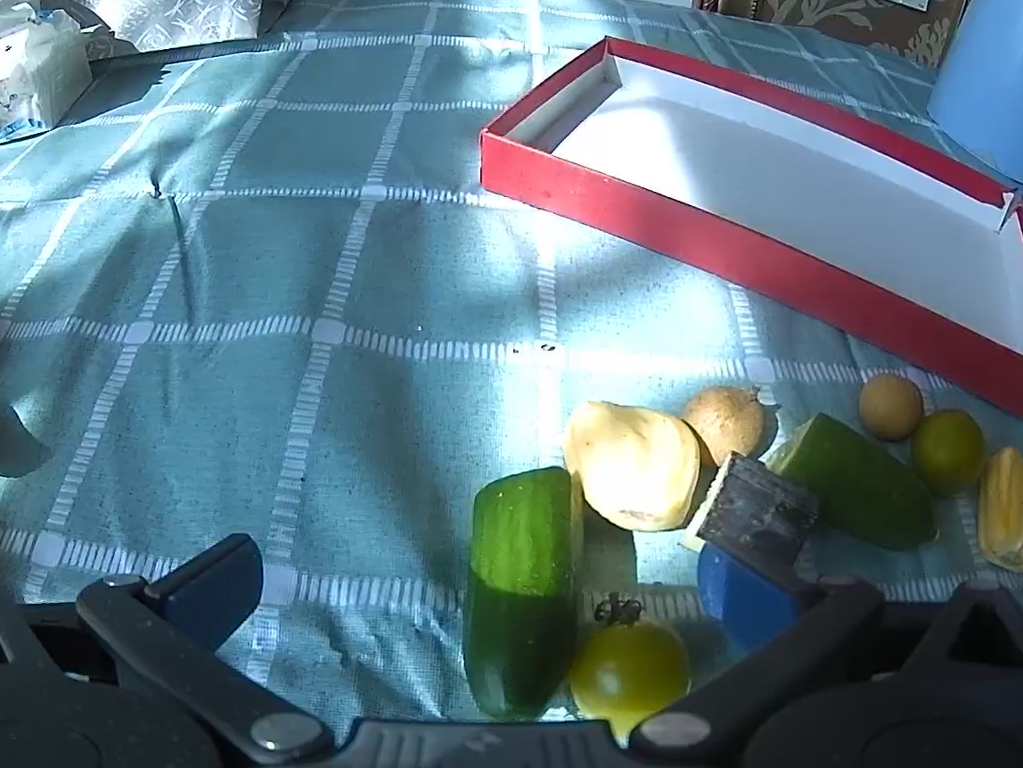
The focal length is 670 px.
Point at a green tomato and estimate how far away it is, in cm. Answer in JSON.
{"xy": [630, 669], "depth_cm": 15.5}
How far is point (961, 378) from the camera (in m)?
0.256
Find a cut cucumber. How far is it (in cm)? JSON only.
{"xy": [521, 589], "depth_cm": 16.6}
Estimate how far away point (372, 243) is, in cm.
30.1
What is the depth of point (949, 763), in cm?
4.5
